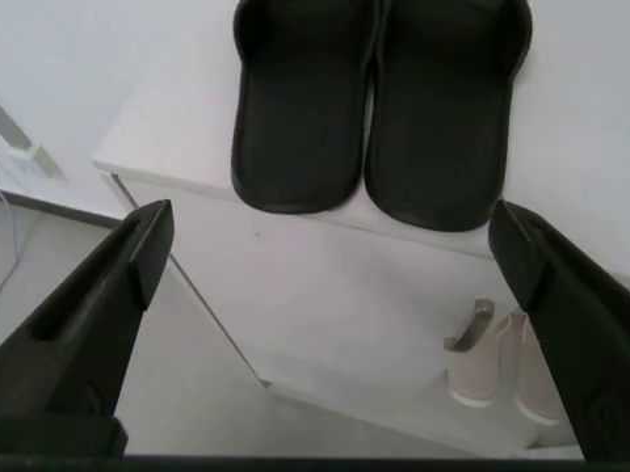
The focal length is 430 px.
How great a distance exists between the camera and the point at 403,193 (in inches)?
10.10

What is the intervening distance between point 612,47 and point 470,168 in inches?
7.91

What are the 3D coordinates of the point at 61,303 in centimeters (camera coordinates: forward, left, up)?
(8.5, 5.1, -1.4)

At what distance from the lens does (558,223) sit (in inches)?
10.00

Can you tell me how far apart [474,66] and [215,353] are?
3.124ft

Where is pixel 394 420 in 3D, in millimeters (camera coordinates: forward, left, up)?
(963, -178, -415)

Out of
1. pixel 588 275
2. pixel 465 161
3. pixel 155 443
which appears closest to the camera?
pixel 588 275

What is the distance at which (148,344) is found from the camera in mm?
1084

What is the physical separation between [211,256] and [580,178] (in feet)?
0.937

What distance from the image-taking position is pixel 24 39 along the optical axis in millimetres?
667

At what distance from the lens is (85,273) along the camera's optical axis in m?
0.092

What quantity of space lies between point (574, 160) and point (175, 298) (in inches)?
40.28

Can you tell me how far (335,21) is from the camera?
29.6 centimetres

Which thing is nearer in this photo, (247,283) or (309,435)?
(247,283)

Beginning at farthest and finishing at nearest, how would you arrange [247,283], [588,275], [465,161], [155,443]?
[155,443] > [247,283] > [465,161] > [588,275]

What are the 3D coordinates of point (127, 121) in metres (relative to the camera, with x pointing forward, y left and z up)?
(0.300, 0.133, 0.082)

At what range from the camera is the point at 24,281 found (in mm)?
1162

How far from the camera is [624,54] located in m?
0.341

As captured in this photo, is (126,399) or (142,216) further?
(126,399)

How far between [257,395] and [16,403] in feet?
3.411

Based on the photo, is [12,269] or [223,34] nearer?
[223,34]

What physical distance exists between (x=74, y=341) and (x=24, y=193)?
1.357 meters

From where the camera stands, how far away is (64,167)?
98.8 centimetres
